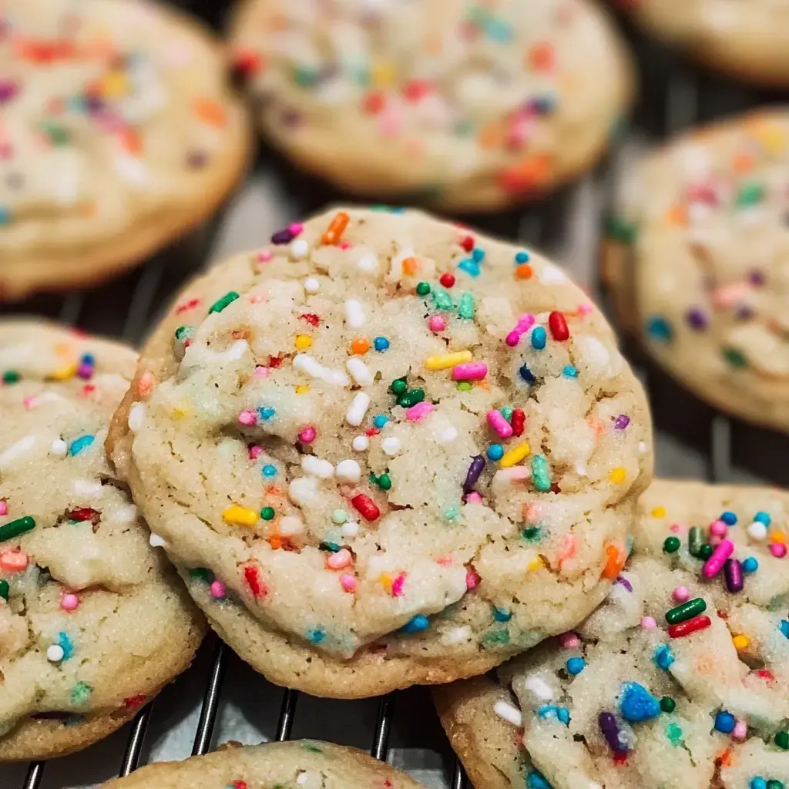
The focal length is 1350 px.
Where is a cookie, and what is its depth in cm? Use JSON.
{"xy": [385, 453], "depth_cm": 17.1}
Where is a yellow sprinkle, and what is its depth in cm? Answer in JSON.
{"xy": [448, 360], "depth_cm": 17.5}
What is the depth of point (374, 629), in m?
0.163
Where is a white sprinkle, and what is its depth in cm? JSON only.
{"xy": [320, 370], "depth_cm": 17.3}
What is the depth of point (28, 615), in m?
0.172
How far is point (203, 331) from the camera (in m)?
0.175
